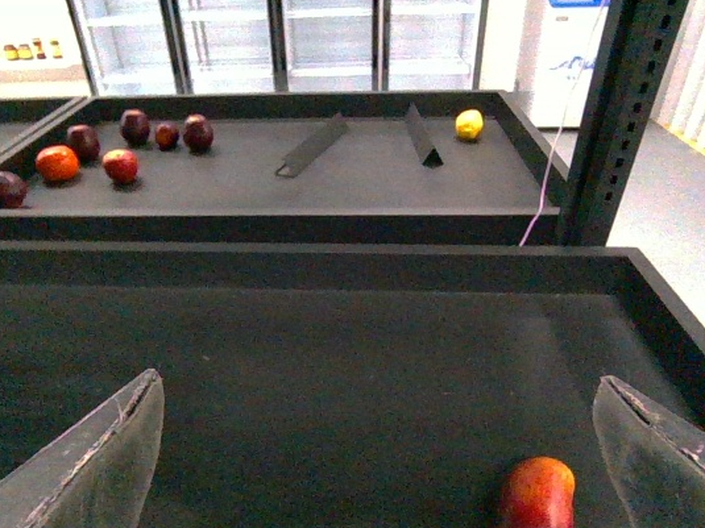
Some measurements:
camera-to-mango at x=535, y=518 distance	45 centimeters
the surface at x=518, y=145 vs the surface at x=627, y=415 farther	The surface at x=518, y=145
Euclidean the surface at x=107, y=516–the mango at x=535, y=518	45 centimeters
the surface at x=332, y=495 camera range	53 centimeters
